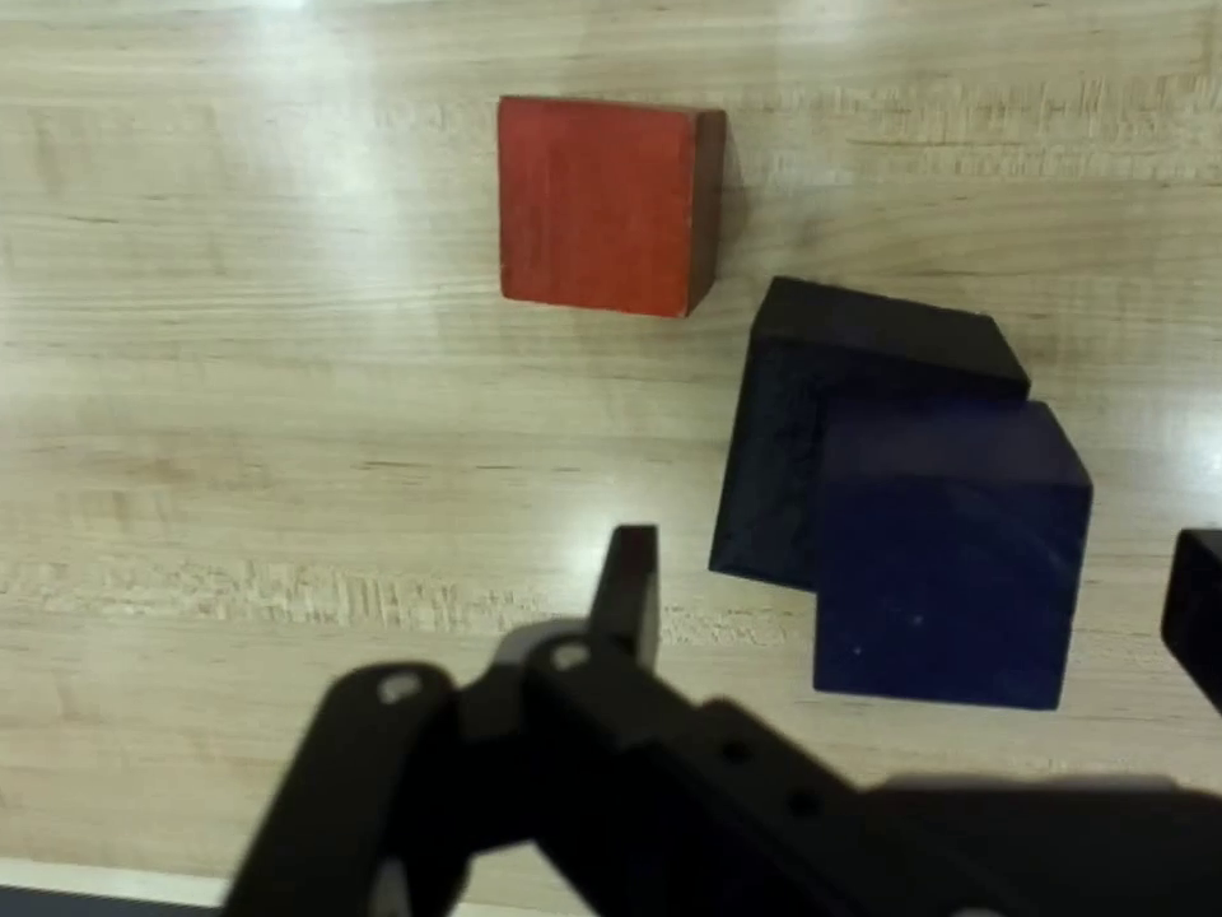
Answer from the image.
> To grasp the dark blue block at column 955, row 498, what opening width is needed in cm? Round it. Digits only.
5
